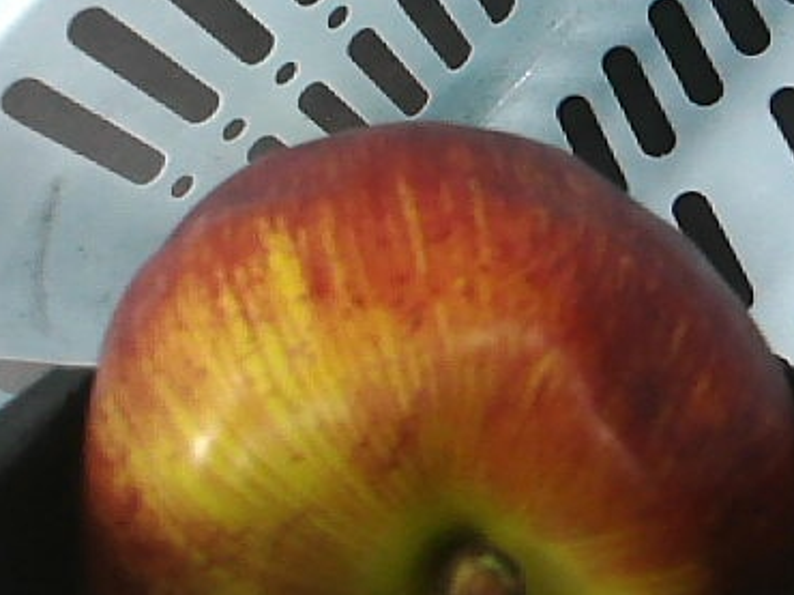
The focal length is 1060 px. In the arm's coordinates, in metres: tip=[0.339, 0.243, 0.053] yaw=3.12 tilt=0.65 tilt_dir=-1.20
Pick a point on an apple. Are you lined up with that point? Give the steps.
Apple: pixel (440, 323)
Going straight down, the gripper lands at: (437, 466)
Gap right in the picture ≈ 0.010 m
Gap up in the picture ≈ 0.012 m
Picture right, in the arm's axes = (cos(yaw), sin(yaw)) = (cos(3.12), sin(3.12)) = (-1.000, 0.022)
Picture up, in the arm's axes = (-sin(yaw), cos(yaw)) = (-0.022, -1.000)
Move = gap right × picture right + gap up × picture up = 0.010 × (-1.000, 0.022) + 0.012 × (-0.022, -1.000) = (-0.010, -0.012) m
Goal = tip + move = (0.339, 0.243) + (-0.010, -0.012) = (0.329, 0.231) m
Distance to move = √((-0.010)² + (-0.012)²) = 0.016 m
Lined up (within 0.02 m)? 0.016 < 0.02, so yes
